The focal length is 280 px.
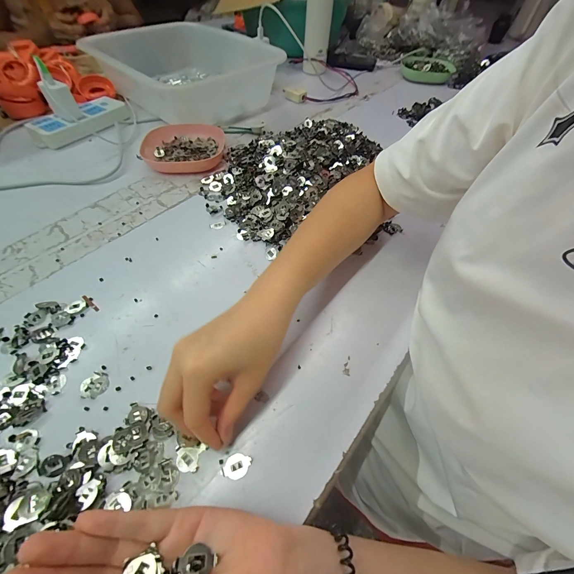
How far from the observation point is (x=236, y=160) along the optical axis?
1.523ft

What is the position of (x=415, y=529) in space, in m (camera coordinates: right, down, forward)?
(0.133, 0.250, 0.287)

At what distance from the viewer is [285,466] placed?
8.70 inches

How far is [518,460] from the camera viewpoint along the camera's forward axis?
0.445 ft

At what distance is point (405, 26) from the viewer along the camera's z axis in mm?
894

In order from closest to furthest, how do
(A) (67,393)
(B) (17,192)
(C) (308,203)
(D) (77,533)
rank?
1. (D) (77,533)
2. (A) (67,393)
3. (C) (308,203)
4. (B) (17,192)

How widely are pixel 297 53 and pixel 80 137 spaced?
2.027ft

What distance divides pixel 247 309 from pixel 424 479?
0.772 feet

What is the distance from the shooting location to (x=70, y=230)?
37.6cm

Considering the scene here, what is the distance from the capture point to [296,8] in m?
0.698

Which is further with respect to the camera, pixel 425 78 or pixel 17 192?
pixel 425 78

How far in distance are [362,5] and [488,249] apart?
4.357 ft

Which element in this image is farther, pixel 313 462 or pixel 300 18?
pixel 300 18

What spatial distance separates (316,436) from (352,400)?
0.147ft

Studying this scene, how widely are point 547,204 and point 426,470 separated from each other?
0.242 metres

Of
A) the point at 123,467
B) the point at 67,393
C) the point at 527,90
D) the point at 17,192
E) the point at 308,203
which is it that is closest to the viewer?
the point at 527,90

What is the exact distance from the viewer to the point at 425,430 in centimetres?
24.4

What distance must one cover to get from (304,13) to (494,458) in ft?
3.207

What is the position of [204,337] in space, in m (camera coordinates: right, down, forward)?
(-0.058, 0.036, 0.197)

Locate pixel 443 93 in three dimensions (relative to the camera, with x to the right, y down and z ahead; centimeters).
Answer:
(44.2, -54.5, 78.3)

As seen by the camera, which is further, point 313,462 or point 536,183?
point 313,462

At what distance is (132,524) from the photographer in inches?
6.21

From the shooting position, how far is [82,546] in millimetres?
145
